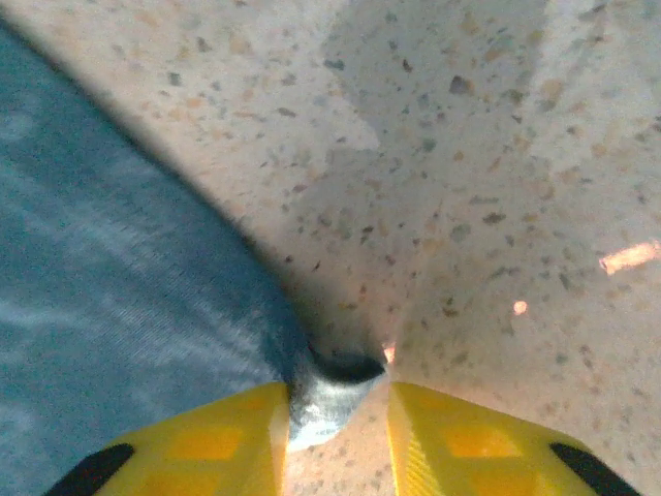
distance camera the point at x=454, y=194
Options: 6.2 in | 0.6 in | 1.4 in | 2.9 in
2.9 in
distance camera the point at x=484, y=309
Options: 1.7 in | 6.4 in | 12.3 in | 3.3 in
3.3 in
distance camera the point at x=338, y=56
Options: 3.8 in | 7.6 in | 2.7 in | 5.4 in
2.7 in
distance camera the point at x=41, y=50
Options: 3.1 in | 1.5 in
3.1 in
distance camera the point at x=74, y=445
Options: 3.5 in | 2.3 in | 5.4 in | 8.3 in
5.4 in
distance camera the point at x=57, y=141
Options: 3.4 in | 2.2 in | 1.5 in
3.4 in
